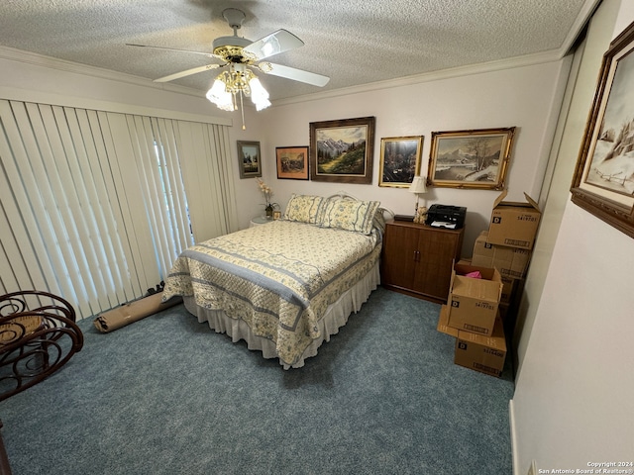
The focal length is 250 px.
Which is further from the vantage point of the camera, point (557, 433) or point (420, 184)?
point (420, 184)

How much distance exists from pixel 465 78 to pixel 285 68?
2.00 meters

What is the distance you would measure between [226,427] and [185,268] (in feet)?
4.90

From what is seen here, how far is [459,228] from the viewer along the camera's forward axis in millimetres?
2609

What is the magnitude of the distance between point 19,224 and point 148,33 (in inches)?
75.4

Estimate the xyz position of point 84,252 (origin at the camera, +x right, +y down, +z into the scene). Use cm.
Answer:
(-233, 15, 247)

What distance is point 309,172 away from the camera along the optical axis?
379 centimetres

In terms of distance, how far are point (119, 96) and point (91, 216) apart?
1250 mm

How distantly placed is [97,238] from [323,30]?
2858mm

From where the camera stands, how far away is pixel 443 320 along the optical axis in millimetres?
2031

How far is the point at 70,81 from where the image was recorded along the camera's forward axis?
2215 mm

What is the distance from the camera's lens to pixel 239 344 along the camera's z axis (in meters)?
2.20

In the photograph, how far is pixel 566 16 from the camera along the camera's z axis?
1577mm

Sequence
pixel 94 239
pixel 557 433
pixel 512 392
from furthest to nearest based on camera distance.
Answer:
pixel 94 239, pixel 512 392, pixel 557 433

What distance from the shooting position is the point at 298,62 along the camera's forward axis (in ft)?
7.57

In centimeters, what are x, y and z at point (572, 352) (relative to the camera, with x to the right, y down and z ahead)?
(93, 42, 89)

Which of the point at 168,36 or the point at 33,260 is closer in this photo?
the point at 168,36

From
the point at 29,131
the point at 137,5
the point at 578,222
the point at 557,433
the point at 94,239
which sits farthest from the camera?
the point at 94,239

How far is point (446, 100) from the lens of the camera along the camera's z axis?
2643 mm

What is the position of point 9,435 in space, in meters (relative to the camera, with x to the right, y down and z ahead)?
(-1.83, 1.18, 1.46)

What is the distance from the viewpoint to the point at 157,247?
303cm

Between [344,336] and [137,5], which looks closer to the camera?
[137,5]

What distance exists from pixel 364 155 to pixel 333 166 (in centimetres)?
48
